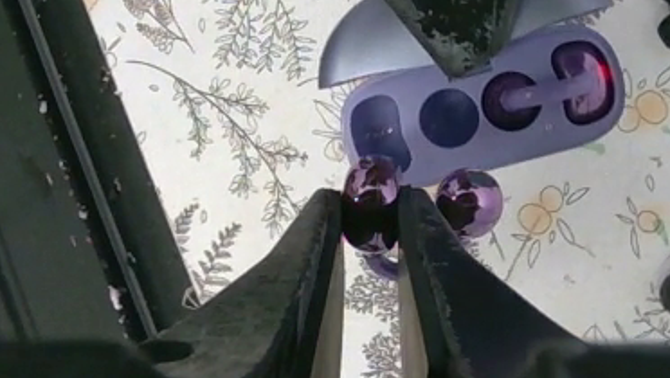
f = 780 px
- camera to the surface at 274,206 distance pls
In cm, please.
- About 32.3 centimetres.
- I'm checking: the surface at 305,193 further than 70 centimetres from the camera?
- No.
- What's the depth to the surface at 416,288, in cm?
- Maybe 9.7 centimetres.
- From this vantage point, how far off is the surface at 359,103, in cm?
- That's 17.3 centimetres.
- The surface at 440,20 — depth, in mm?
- The surface at 440,20 sits about 137 millimetres away.
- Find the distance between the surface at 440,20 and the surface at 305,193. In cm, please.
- 18.8 centimetres or so.
